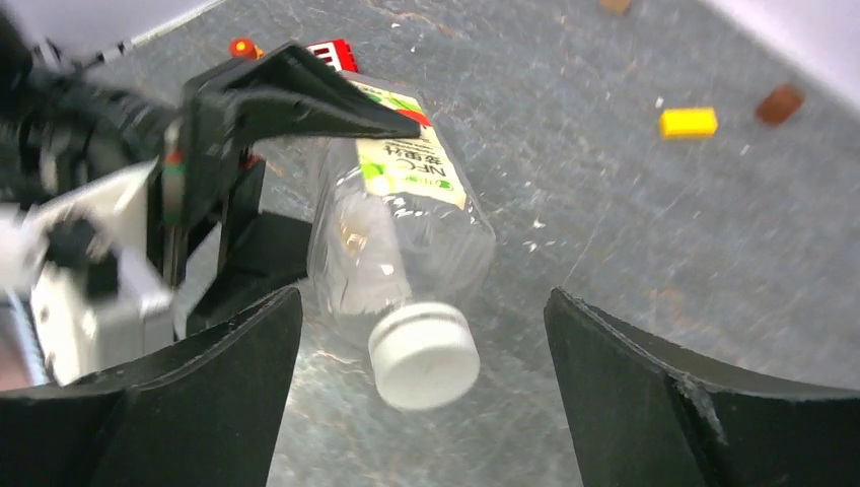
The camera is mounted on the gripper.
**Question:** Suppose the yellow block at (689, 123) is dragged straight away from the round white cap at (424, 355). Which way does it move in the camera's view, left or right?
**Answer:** right

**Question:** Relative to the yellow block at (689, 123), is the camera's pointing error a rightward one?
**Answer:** no

